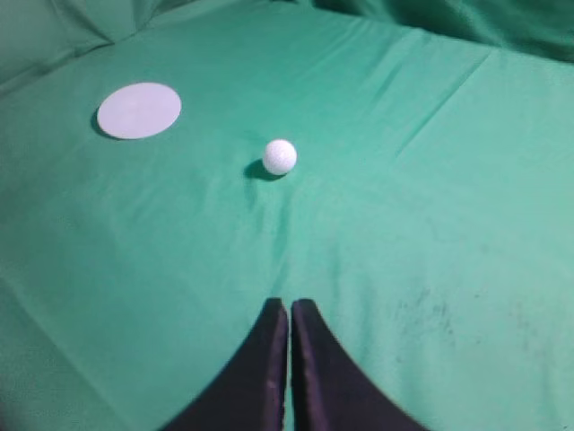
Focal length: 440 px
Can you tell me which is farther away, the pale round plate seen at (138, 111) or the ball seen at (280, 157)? The pale round plate
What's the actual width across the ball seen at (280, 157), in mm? 37 mm
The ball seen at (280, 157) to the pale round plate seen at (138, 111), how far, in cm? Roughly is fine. 27 cm
